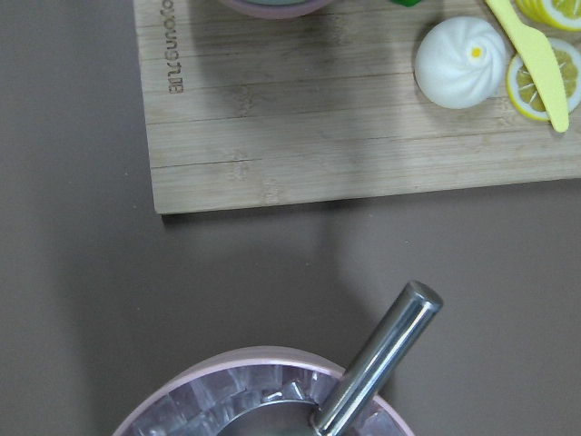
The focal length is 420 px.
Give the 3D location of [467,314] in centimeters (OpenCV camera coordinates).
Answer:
(13.8, 7.6, 32.7)

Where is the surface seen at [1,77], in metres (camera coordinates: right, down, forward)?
(-0.214, -0.102, 0.307)

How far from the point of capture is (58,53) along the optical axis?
308 millimetres

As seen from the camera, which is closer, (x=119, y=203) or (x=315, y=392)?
(x=315, y=392)

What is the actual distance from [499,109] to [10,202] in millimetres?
367

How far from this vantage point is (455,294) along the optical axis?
12.84 inches

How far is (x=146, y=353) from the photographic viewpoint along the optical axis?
32.0 centimetres

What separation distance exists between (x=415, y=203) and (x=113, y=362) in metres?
0.260

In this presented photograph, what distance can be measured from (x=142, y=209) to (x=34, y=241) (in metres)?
0.083

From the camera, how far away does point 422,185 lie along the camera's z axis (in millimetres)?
308

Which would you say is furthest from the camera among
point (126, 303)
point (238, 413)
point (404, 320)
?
point (126, 303)

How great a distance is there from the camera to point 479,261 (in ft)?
1.067

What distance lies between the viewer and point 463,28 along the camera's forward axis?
270mm

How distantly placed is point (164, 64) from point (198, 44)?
0.090ft

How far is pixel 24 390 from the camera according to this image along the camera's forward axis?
318 mm

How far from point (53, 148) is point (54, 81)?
0.162 ft

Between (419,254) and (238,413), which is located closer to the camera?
(238,413)

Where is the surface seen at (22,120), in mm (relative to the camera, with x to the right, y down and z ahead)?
(-199, -71, 309)

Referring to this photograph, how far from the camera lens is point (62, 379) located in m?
0.319

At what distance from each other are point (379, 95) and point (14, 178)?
27.5cm

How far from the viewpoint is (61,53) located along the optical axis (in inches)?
12.12

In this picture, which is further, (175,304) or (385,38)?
(175,304)

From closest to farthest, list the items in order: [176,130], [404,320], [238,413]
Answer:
[404,320], [238,413], [176,130]
